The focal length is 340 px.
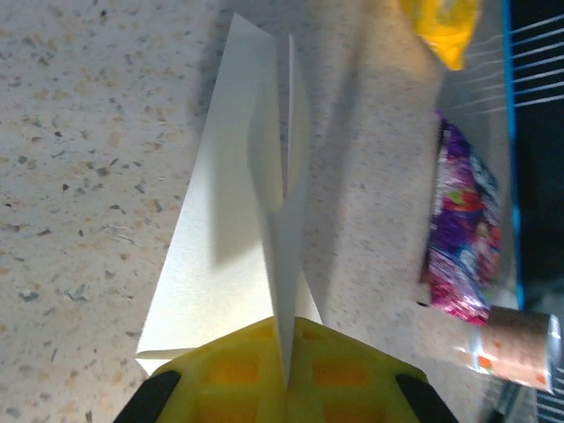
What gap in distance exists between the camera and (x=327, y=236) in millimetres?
188

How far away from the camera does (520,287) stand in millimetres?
553

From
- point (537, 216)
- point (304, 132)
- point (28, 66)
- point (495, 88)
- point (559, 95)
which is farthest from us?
point (537, 216)

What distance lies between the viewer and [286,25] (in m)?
0.17

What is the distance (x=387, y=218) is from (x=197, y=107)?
0.502 feet

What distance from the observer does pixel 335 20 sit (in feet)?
0.64

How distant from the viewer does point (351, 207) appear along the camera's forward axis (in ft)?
0.67

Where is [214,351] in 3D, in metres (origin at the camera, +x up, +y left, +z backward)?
(-0.029, 0.014, -0.072)

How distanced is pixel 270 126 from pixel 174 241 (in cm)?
7.0

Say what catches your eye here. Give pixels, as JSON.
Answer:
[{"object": "paper", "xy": [275, 229]}]

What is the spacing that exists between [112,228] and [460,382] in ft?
1.18

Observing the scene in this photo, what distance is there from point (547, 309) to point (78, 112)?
2.241 feet

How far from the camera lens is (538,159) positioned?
0.53 metres

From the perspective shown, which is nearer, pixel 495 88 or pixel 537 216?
pixel 495 88

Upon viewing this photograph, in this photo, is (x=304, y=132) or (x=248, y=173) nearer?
(x=248, y=173)

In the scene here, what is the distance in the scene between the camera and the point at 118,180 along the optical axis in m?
0.11

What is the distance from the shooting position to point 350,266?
20.3 centimetres

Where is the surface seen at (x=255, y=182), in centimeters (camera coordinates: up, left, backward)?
(1.3, 1.2, -15.3)
